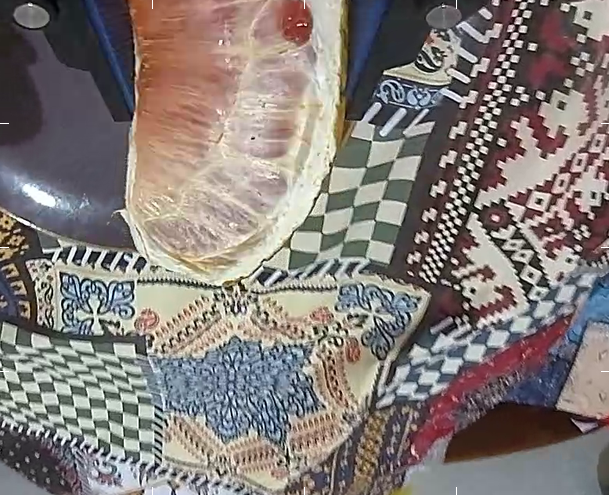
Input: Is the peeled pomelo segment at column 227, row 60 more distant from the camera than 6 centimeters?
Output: Yes.
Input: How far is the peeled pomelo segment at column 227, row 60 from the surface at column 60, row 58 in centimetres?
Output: 3.5
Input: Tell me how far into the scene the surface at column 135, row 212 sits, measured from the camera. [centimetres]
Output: 12.3
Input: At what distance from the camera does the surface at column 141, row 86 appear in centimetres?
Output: 10.1
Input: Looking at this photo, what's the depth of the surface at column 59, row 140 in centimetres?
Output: 18.5
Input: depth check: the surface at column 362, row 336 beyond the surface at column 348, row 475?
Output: No.
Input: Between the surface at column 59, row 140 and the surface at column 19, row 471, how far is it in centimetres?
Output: 46.4
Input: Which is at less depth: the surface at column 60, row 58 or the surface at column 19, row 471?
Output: surface at column 60, row 58
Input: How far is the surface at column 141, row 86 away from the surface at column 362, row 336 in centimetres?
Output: 23.8
